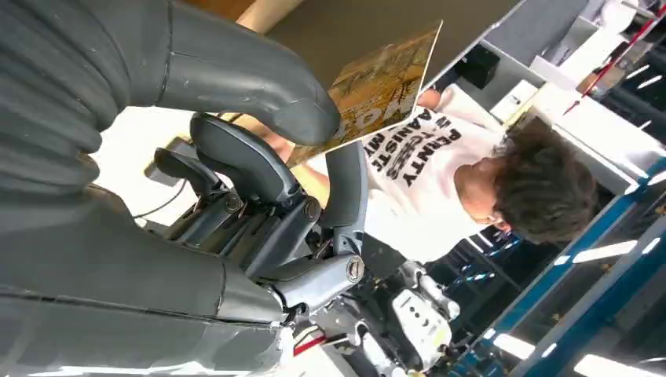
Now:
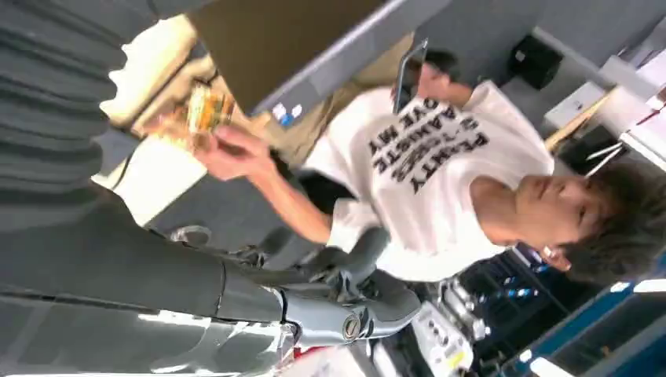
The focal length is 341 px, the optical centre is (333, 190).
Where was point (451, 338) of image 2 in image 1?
[431, 319]
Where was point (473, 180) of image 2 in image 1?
[456, 169]
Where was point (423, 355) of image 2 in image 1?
[408, 337]
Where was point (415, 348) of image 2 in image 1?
[400, 332]
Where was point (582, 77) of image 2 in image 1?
[517, 76]
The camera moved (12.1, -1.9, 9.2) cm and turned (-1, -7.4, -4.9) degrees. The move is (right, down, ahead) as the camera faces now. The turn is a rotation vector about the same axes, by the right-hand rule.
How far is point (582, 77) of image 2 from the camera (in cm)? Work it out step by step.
Same point in image 1: (517, 76)
Lens distortion: small
Without the rotation = (517, 76) rotated by (1, 7.4, 4.9) degrees = (590, 79)
Shift in x = 590 − 582 = 8 px, too small to triangulate
Depth ≈ 226.6 cm
